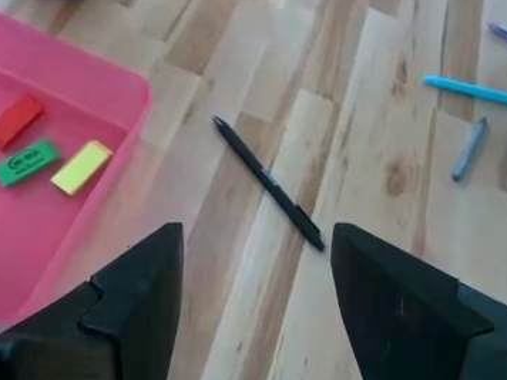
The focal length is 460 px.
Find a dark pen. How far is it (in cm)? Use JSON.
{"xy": [292, 209], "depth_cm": 37.6}
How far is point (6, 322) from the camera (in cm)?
30.7
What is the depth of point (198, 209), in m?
0.369
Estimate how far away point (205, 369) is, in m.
0.318
